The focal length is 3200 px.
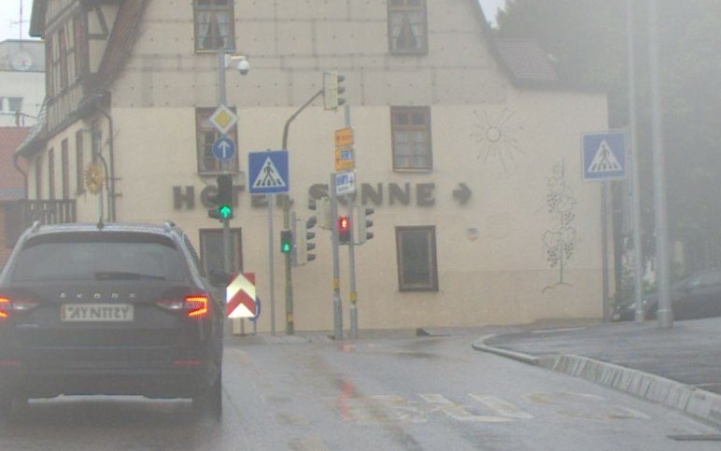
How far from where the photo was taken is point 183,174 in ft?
262

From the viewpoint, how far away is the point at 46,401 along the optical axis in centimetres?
2221

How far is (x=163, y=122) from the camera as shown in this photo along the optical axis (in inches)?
3140

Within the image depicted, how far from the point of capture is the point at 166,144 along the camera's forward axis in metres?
79.7

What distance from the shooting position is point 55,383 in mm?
22206
